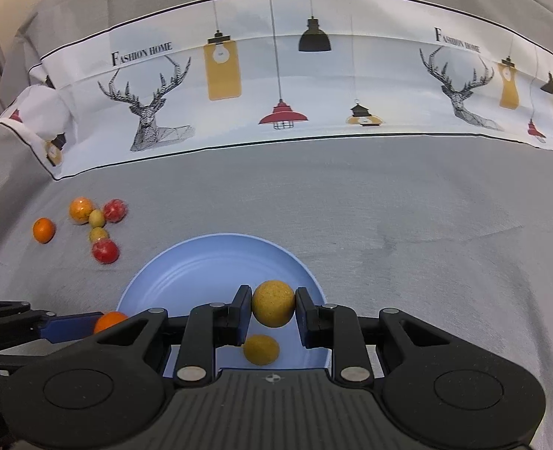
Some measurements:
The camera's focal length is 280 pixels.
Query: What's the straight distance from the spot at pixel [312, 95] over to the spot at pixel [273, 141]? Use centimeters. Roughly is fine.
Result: Approximately 13 cm.
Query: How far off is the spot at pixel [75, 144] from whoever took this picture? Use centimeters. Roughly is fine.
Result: It's about 46 cm away.
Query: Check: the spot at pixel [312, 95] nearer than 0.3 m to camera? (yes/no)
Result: no
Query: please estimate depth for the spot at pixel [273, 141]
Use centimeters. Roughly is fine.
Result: It's about 41 cm away.
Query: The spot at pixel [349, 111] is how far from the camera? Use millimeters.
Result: Estimated at 447 mm.
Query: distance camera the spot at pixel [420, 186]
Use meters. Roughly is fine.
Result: It's roughly 0.33 m from the lens.
